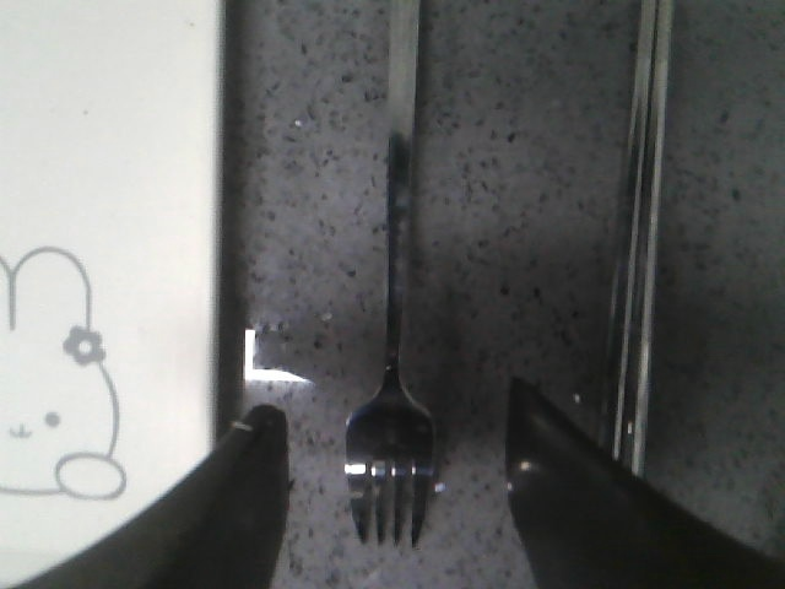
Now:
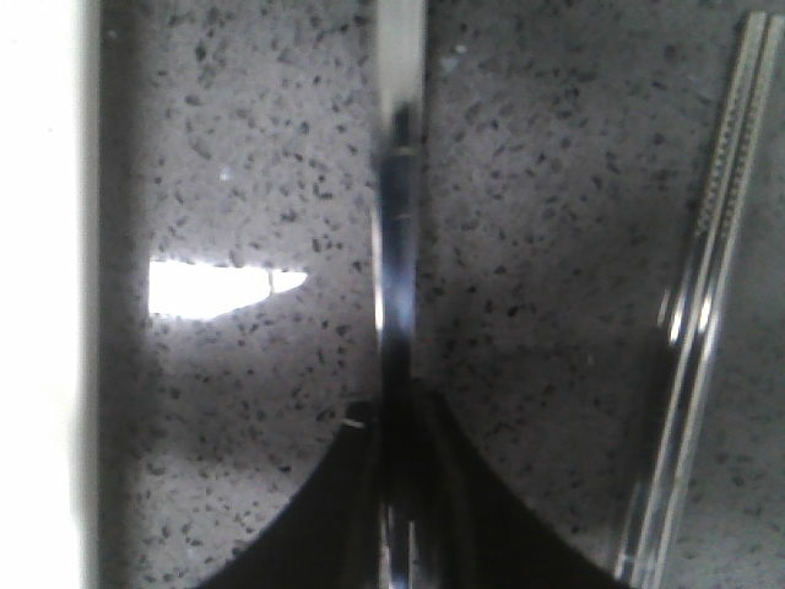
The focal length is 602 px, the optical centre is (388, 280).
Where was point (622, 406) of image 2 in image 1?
[600, 207]
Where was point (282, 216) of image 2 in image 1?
[342, 81]
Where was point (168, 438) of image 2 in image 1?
[269, 252]
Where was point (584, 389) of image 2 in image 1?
[570, 195]
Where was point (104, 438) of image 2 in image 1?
[225, 253]
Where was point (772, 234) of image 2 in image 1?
[695, 66]
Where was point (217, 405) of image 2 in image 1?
[303, 224]
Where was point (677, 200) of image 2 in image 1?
[621, 46]
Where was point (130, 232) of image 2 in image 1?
[241, 100]
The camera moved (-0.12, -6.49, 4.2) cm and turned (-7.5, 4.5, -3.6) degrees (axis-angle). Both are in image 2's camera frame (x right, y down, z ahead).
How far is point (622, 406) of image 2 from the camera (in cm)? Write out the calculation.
Same point in image 1: (600, 207)
Lens distortion: small
With the camera's turn undone = (600, 207) rotated by (7.5, -4.5, 3.6) degrees = (559, 140)
Shift in y = 140 - 406 = -266 px
Pixels from centre = 140 - 280 = -140 px
Depth = (focal length * move down - pixels from centre * move ahead) / shift = (602 * (-6.49) - (-140) * 4.2) / (-266) = (-3906.98 - (-588)) / (-266) = -3318.98 / (-266) = 12.5 cm
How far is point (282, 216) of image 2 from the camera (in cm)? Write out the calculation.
Same point in image 1: (342, 81)
Lens distortion: small
With the camera's turn undone = (342, 81) rotated by (7.5, -4.5, 3.6) degrees = (306, -17)
Shift in y = -17 - 216 = -233 px
Pixels from centre = -17 - 280 = -297 px
Depth = (focal length * move down - pixels from centre * move ahead) / shift = (602 * (-6.49) - (-297) * 4.2) / (-233) = (-3906.98 - (-1247.4)) / (-233) = -2659.58 / (-233) = 11.4 cm
